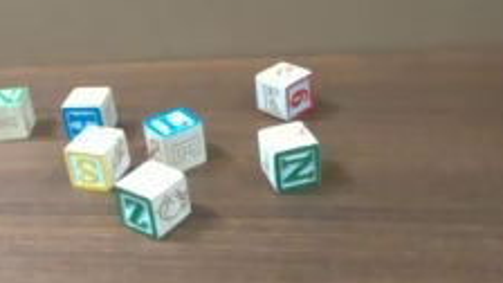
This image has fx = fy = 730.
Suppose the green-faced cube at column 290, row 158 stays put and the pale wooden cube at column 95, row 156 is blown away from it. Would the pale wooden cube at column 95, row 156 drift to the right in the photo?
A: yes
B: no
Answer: B
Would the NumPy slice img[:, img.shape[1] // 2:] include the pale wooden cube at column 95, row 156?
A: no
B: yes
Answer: A
